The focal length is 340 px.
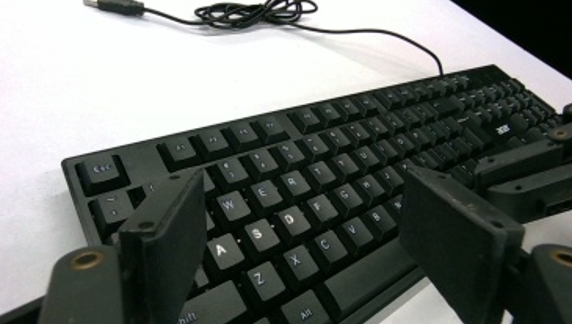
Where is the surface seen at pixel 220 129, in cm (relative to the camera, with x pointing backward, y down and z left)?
(-19.4, -1.9, 3.8)

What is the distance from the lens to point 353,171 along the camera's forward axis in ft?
0.659

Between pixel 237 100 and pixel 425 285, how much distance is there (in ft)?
0.559

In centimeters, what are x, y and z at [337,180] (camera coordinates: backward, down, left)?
(-19.5, 1.1, -2.9)

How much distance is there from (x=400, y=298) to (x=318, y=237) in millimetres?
56

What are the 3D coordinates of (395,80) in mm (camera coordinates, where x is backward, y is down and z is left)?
(-337, -80, -107)

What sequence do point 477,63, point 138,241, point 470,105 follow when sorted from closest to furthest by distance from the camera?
point 138,241, point 470,105, point 477,63

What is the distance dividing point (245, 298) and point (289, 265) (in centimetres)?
2.4

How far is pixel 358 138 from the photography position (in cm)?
22.2

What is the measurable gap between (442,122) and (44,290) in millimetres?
270

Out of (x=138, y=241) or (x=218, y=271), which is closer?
(x=138, y=241)

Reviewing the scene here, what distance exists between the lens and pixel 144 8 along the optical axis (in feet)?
0.922

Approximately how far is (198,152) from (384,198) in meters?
0.110

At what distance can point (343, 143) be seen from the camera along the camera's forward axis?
0.215 meters

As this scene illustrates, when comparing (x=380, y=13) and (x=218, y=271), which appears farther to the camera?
(x=380, y=13)

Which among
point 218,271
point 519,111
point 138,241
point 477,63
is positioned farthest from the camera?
point 477,63

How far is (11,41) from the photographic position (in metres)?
0.222

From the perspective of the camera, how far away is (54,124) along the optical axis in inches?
7.43

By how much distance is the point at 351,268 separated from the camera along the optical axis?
6.33 inches

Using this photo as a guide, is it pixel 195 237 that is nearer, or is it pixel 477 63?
pixel 195 237

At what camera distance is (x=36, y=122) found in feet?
0.610

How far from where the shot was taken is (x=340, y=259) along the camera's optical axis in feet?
0.532

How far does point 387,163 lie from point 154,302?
0.588ft
